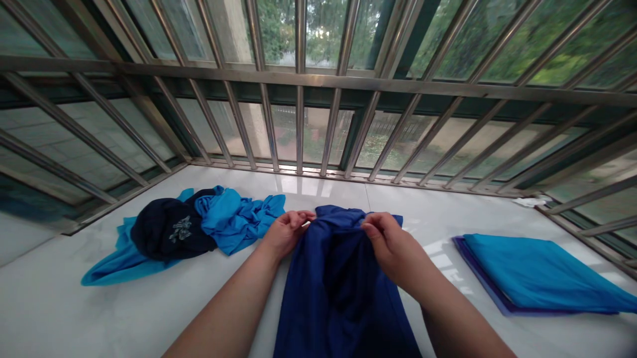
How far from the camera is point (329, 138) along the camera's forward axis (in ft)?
1.68

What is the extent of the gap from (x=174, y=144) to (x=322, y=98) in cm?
61.8

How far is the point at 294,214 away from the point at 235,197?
208 mm

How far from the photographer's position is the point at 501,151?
1.969ft

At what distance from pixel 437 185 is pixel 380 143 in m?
4.56

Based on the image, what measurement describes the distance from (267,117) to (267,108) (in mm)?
32

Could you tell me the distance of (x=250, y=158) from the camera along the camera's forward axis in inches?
24.61

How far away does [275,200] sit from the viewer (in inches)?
20.22

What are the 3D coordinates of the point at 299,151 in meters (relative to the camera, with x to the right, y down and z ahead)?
(-0.053, -0.111, 0.566)

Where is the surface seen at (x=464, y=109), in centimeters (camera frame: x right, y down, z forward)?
(44.6, -25.1, 45.5)

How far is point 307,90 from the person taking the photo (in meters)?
0.45

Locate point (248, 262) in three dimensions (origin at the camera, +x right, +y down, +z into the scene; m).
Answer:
(-0.130, 0.233, 0.308)

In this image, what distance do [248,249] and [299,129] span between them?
1.536 feet

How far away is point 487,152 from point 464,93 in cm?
30.3

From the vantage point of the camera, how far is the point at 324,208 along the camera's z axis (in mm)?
487

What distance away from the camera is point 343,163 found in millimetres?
682

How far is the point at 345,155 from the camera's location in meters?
0.65

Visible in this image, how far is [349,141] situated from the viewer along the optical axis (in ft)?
1.94
